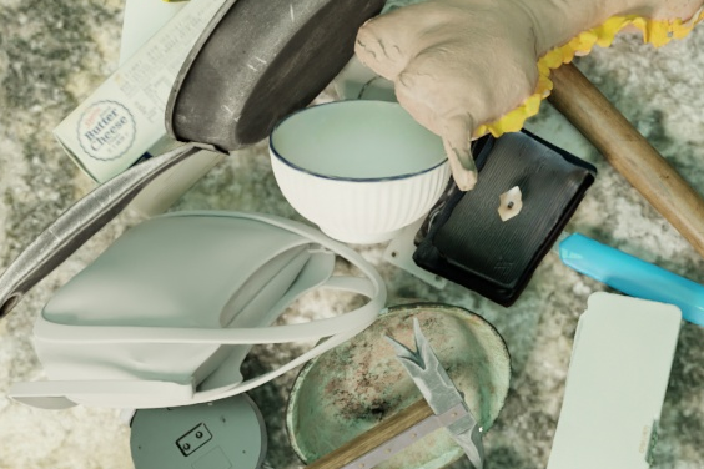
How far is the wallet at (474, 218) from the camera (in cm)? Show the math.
Edges: (548, 142), (456, 283)
Actual size across the line of sight ≈ 11.5 cm
Apparent size = √((548 − 456)² + (283 − 142)²) = 168 px
Focal length ≈ 1150 px
Depth = focal length × actual size / apparent size = 1150 × 11.5 / 168 = 78.7 cm
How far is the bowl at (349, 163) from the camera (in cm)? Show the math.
Edges: (272, 172), (450, 172)
Actual size across the line of sight ≈ 11.4 cm
Apparent size = 450 − 272 = 178 px
Depth = focal length × actual size / apparent size = 1150 × 11.4 / 178 = 73.7 cm
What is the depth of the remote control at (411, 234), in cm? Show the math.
Edges: (489, 137), (434, 287)
Actual size across the line of sight ≈ 11.5 cm
Apparent size = √((489 − 434)² + (287 − 137)²) = 160 px
Depth = focal length × actual size / apparent size = 1150 × 11.5 / 160 = 82.7 cm
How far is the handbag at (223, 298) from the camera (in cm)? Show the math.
Edges: (42, 308), (382, 308)
Actual size across the line of sight ≈ 21.7 cm
Apparent size = 382 − 42 = 340 px
Depth = focal length × actual size / apparent size = 1150 × 21.7 / 340 = 73.4 cm
